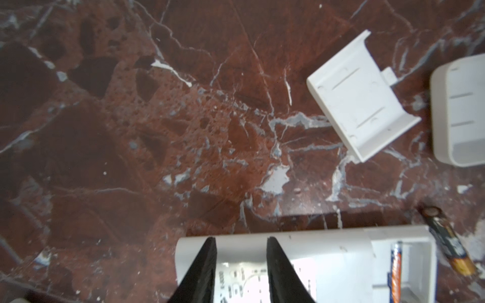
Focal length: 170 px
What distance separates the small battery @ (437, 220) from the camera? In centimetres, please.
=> About 11 centimetres
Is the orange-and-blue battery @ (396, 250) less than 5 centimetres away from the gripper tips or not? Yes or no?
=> No
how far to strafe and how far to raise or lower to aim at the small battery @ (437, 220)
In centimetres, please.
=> Right: 12 centimetres, up: 0 centimetres
